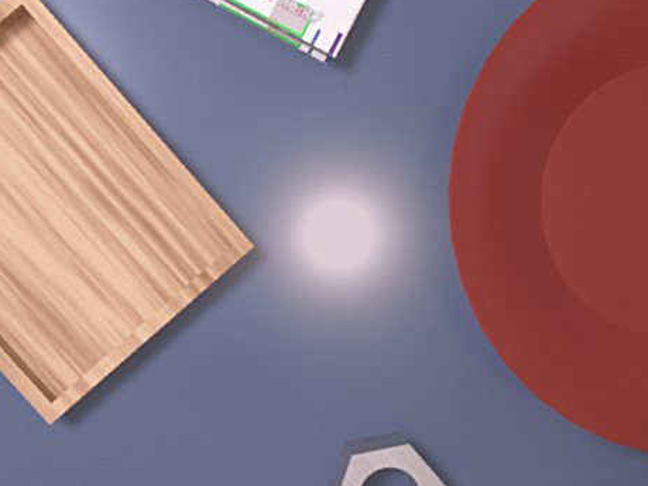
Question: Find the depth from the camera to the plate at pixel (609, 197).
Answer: 26.1 cm

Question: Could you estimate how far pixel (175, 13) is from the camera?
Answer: 24.9 cm

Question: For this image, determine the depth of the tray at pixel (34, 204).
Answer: 24.1 cm

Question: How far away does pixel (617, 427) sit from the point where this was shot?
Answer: 24.5 cm

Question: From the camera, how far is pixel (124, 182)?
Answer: 24.4 cm

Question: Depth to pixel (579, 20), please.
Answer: 24.8 cm

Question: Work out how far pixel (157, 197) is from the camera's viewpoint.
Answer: 24.5 cm

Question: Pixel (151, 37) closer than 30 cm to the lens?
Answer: Yep

